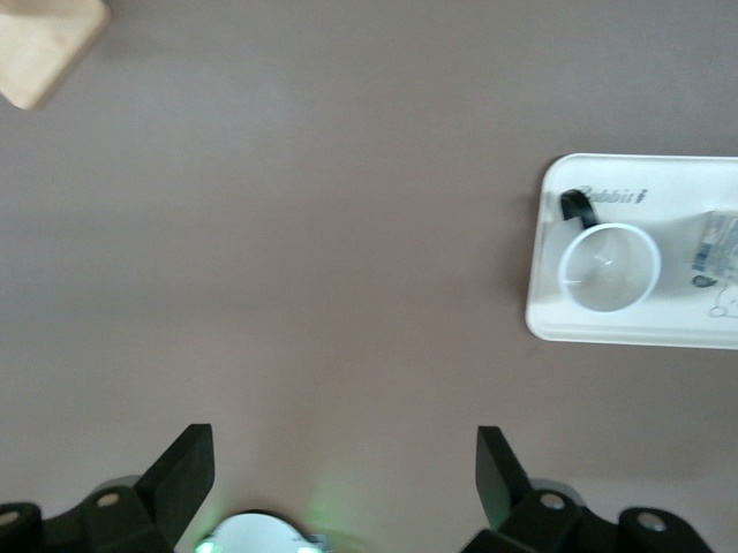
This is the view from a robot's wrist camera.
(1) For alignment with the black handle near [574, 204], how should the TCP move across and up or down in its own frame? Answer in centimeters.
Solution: Right 21.2 centimeters, up 11.4 centimeters
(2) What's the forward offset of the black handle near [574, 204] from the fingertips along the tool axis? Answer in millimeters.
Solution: 293 millimeters
